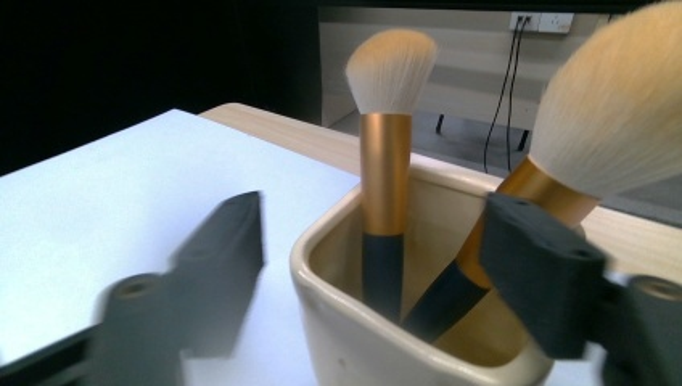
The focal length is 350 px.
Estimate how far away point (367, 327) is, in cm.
9.3
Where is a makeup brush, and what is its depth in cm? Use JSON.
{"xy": [391, 60], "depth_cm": 12.1}
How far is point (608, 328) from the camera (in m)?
0.061
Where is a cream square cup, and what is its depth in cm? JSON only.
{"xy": [365, 353], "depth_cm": 10.0}
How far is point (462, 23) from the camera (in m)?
1.201
